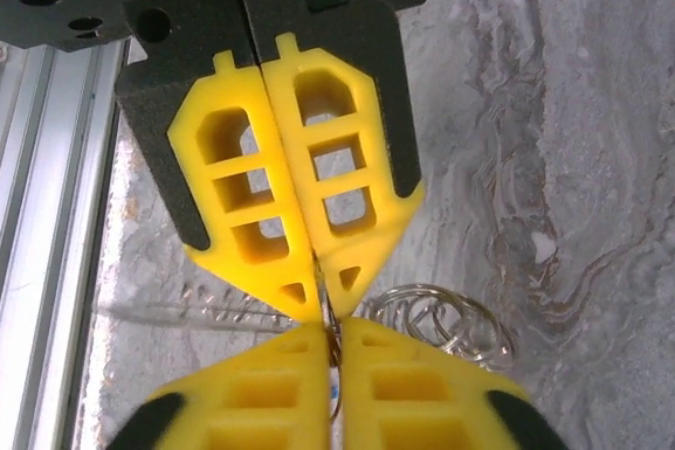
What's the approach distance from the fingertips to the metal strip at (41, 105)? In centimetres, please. ~22.2 cm
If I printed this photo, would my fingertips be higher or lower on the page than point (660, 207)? Lower
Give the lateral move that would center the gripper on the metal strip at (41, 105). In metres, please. Left by 0.192 m
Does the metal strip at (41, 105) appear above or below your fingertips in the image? Above
